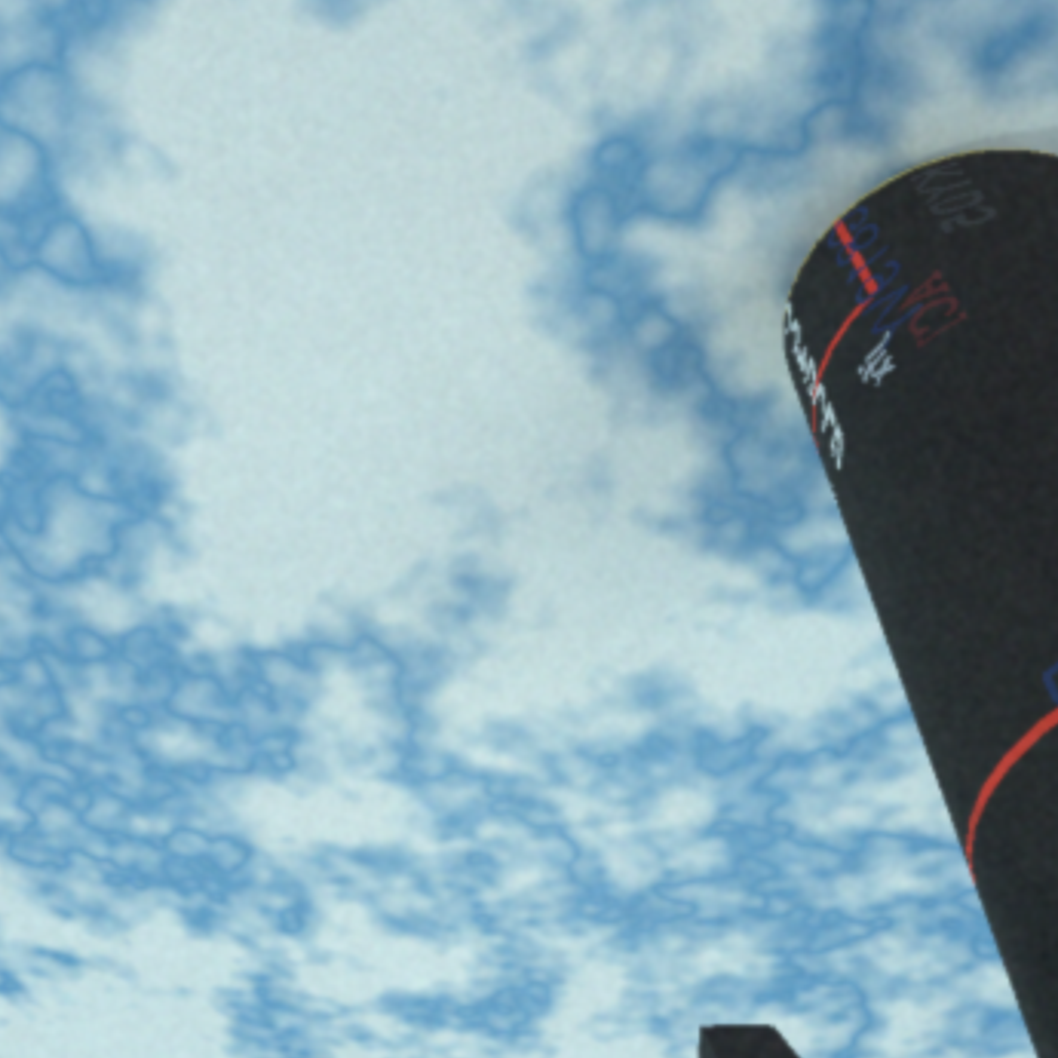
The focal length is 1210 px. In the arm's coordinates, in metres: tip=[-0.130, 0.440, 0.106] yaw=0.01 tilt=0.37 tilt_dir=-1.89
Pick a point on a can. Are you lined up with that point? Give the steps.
Can: pixel (1001, 541)
Spot straight below the gripper: (410, 329)
Gap right in the picture ≈ 0.064 m
Gap up in the picture ≈ 0.023 m, after correcting for the viewing angle (in raw pixels, the point is below the landing spot)
Picture right, in the arm's axes = (cos(yaw), sin(yaw)) = (cos(0.01), sin(0.01)) = (1.000, 0.010)
Picture up, in the arm's axes = (-sin(yaw), cos(yaw)) = (-0.010, 1.000)
Move = gap right · picture right + gap up · picture up = 0.064 · (1.000, 0.010) + 0.023 · (-0.010, 1.000) = (0.064, 0.024) m
Goal = tip + move = (-0.130, 0.440) + (0.064, 0.024) = (-0.066, 0.464) m
Distance to move = √(0.064² + 0.024²) = 0.068 m
Lined up (within 0.02 m)? 0.068 ≥ 0.02, so no
